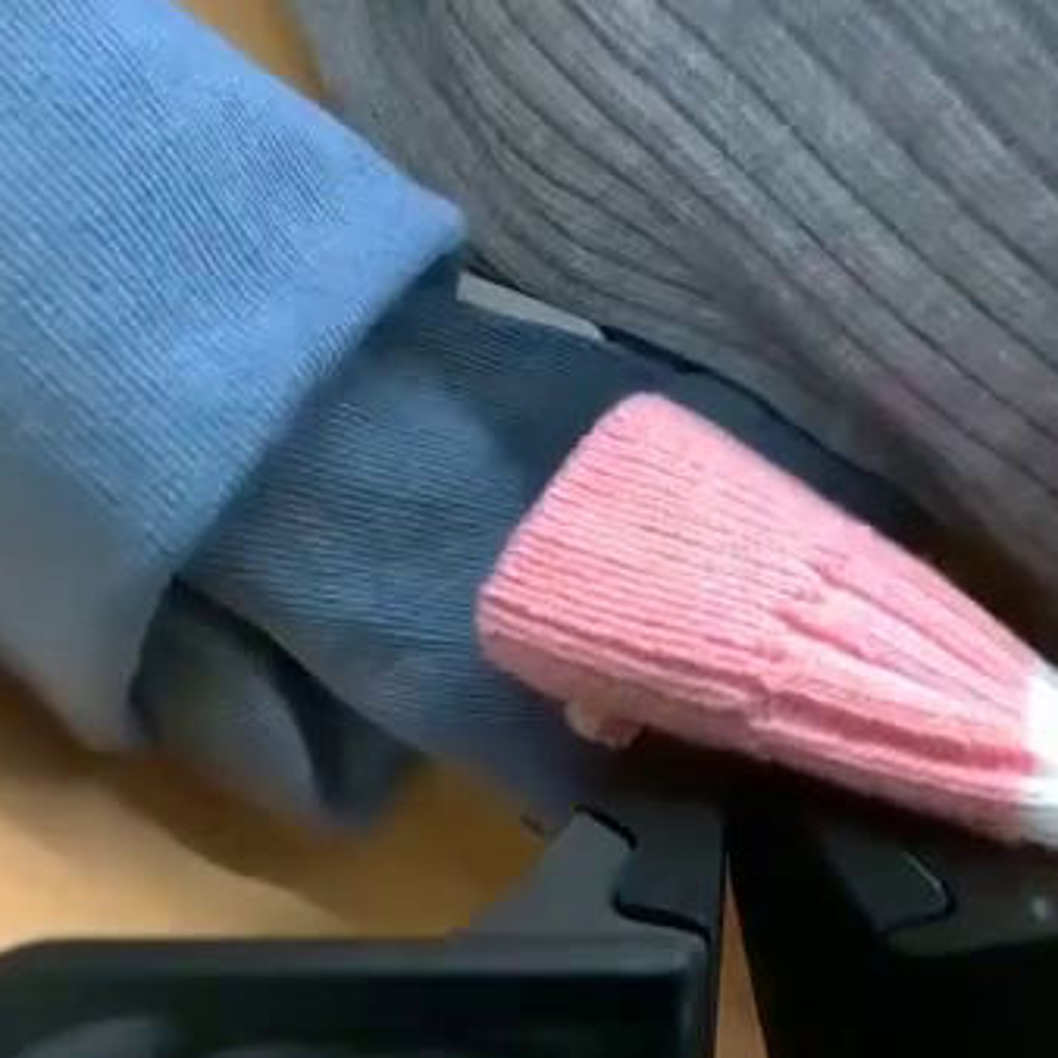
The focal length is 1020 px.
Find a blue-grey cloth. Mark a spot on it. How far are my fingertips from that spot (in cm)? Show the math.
Where the fingertips would meet: pixel (739, 711), depth ≈ 10.9 cm
Blue-grey cloth: pixel (51, 339), depth ≈ 7.3 cm
Forward = object depth - fingertip depth = 7.3 - 10.9 = -3.6 cm
Right of the fingertips ≈ -5.3 cm
Down from the fingertips ≈ -3.3 cm
Total distance = √(forward² + right² + down²) = √((-3.6)² + (-5.3)² + (-3.3)²) = 7.2 cm
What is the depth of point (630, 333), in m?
0.106
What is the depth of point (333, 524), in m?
0.087
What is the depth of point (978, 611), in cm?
8.3
